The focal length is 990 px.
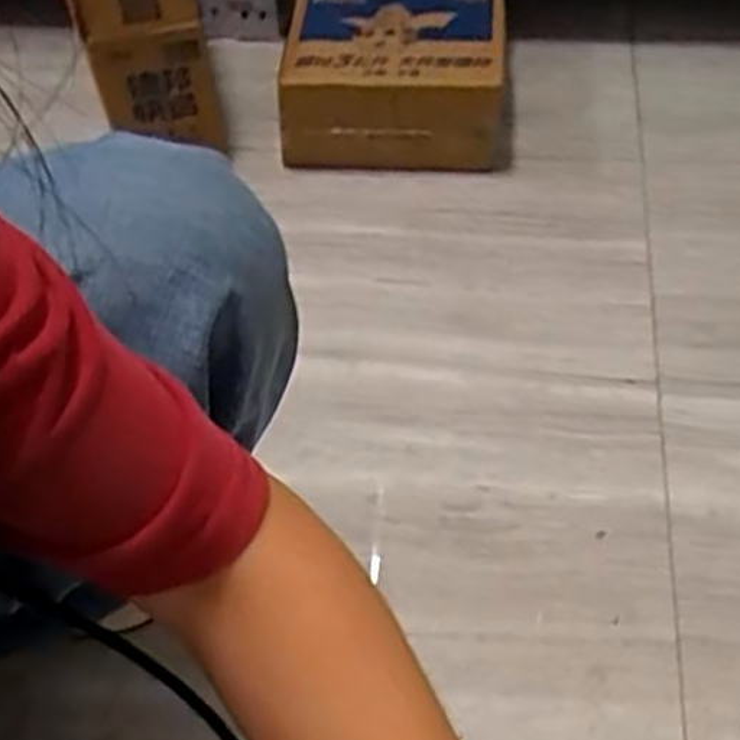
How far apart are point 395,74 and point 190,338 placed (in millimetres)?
597

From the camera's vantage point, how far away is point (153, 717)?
2.067 feet

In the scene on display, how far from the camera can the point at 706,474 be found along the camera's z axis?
0.714 meters

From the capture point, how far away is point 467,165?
3.022 ft

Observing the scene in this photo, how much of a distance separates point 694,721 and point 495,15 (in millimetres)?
663

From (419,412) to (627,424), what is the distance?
159 millimetres

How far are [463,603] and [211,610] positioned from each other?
0.366 metres

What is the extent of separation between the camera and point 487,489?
71.8 centimetres

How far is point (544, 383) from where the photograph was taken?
2.565 ft

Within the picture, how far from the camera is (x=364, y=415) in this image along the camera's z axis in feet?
2.525

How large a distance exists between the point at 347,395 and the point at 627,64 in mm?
498

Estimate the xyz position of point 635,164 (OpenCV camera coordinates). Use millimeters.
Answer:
(250, -194, 926)

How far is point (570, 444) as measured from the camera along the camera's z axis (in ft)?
2.426

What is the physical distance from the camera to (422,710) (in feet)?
1.075

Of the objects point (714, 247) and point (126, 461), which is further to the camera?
point (714, 247)

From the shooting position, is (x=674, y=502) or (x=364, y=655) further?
(x=674, y=502)

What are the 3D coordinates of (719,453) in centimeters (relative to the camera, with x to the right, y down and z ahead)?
(25.9, 6.2, 72.5)

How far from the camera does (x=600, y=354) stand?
0.786 metres

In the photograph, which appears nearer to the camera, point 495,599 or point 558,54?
point 495,599

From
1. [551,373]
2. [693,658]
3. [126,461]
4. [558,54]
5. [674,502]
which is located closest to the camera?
[126,461]

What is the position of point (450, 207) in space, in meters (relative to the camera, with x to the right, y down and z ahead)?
(0.075, -0.151, 0.919)

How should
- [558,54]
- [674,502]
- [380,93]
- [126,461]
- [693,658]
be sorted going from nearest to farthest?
[126,461], [693,658], [674,502], [380,93], [558,54]

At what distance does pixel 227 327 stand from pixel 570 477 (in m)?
0.408
